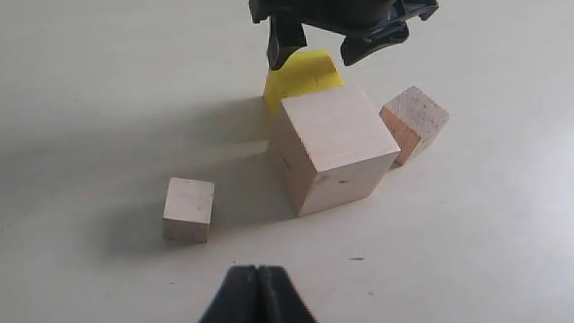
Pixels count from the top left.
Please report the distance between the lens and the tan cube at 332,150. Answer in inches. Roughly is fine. The tan cube at 332,150 is at a depth of 16in.
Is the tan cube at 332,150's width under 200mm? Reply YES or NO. YES
